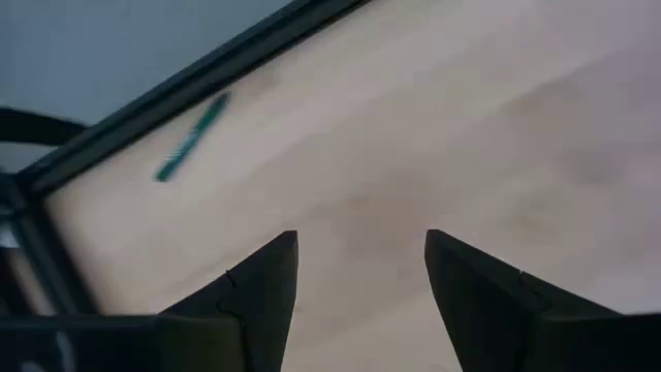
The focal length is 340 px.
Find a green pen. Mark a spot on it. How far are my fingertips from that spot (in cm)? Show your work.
Where the fingertips would meet: at (364, 247), depth ≈ 11.0 cm
Green pen: at (192, 137), depth ≈ 26.5 cm
Forward = object depth − fingertip depth = 26.5 − 11.0 = 15.5 cm
Right of the fingertips ≈ -12.2 cm
Down from the fingertips ≈ -6.0 cm
Straight-line distance = √(forward² + right² + down²) = √(15.5² + (-12.2)² + (-6.0)²) = 20.6 cm
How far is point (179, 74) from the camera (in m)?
0.25
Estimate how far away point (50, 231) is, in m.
0.27
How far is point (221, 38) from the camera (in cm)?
26.8
